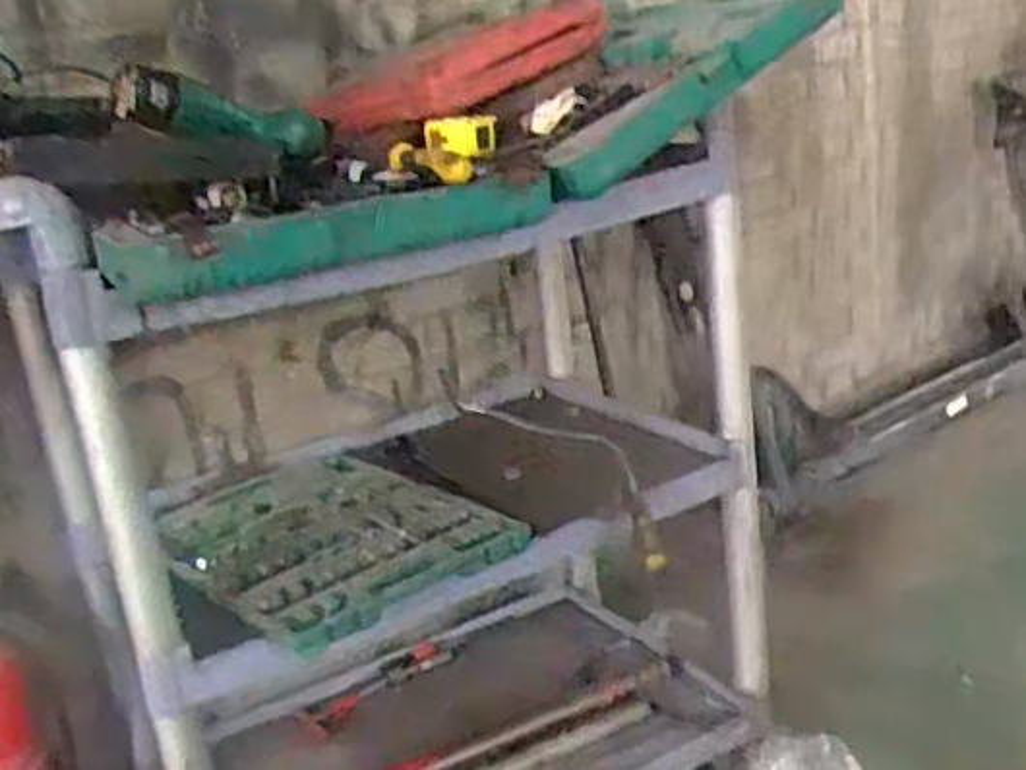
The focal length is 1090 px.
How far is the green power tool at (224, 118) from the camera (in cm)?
100.3
